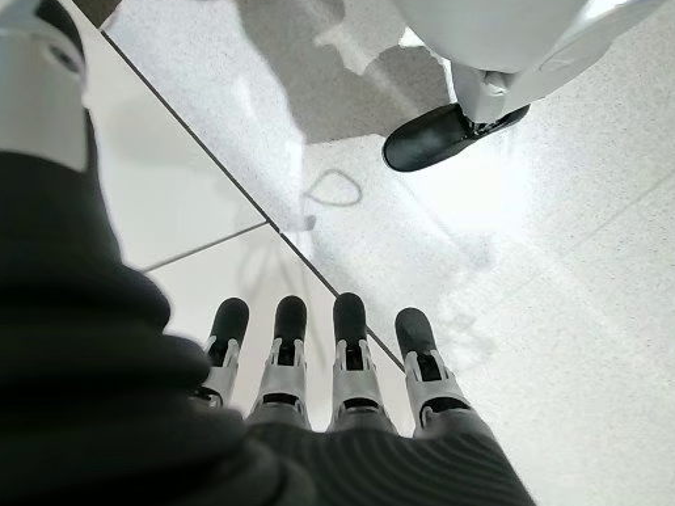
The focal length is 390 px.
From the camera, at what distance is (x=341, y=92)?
0.55 metres

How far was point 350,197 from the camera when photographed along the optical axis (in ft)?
1.87

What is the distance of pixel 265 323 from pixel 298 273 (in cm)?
15.2

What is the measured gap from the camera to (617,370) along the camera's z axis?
58.2 cm

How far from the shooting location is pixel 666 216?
549mm

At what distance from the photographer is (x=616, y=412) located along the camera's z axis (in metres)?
0.59

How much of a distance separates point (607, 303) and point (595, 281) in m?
0.04

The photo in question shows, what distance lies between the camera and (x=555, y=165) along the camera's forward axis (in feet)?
1.80

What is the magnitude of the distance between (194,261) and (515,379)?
20.22 inches

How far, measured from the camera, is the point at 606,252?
0.56 meters

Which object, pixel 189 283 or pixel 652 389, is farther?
pixel 652 389

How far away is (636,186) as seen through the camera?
547 millimetres

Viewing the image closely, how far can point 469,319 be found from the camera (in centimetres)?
58.5

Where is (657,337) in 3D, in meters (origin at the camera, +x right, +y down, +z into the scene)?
(0.433, 0.115, 0.572)

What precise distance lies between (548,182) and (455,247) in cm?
14.3

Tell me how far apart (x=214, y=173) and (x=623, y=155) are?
1.709ft

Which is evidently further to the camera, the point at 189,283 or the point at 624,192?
the point at 624,192

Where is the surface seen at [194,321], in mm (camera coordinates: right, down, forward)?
(-86, 42, 229)

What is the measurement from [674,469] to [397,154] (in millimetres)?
602

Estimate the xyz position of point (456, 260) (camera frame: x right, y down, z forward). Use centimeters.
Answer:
(16.7, 1.1, 57.3)

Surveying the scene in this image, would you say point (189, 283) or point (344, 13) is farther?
point (344, 13)
